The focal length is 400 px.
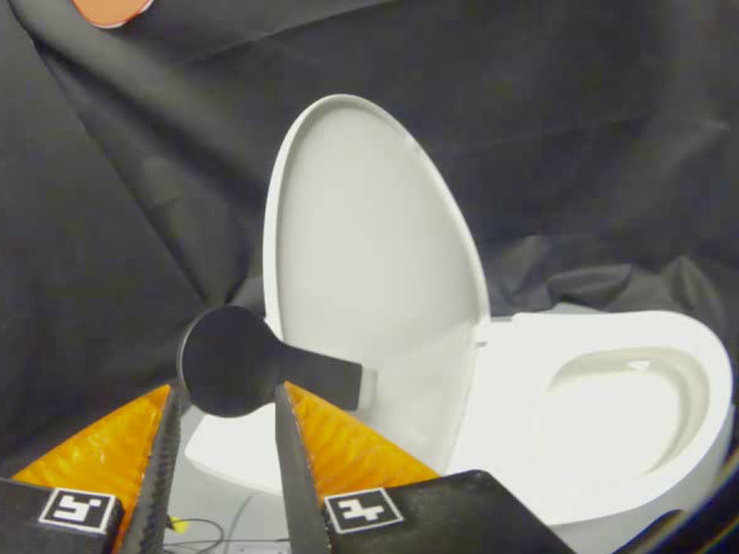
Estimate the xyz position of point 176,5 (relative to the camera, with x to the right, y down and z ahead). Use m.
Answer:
(-0.365, -0.683, 0.599)

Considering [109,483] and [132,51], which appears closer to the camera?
[109,483]

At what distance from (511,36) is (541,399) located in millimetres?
724

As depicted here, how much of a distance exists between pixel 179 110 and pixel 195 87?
3.27 inches

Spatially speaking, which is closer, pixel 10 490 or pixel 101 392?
pixel 10 490

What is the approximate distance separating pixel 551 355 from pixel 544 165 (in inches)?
22.76

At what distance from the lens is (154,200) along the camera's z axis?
0.99 metres

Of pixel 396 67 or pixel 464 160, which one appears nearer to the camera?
pixel 396 67

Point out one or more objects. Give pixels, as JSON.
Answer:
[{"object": "black handle", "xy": [234, 355]}, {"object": "open bowl", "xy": [628, 402]}, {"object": "white toilet lid", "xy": [373, 265]}]

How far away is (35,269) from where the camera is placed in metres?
0.73

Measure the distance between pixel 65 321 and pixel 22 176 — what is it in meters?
0.47

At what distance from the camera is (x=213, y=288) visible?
1247 mm

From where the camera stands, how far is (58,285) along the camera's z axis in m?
0.80

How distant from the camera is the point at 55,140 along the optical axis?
689 millimetres

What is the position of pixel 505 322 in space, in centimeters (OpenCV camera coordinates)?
(20.3, 7.9, 55.7)

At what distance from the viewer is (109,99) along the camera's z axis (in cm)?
75.8

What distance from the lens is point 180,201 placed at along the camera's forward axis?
103.2 cm

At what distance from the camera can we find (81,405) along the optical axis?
0.91m
